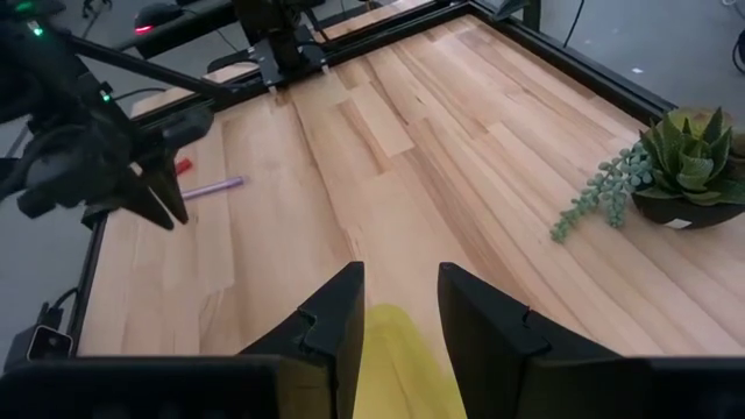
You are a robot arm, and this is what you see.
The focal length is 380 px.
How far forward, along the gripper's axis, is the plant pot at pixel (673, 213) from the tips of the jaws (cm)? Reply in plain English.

21.5 cm from the fingertips.

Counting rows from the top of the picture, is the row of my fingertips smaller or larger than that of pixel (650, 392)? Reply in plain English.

The row number is smaller for the fingertips.

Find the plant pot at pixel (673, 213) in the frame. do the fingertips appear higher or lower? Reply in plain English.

The fingertips are lower in the frame.

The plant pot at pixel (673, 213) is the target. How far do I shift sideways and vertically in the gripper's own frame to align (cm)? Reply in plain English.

Move the gripper 25.9 cm to the right and 6.1 cm down.

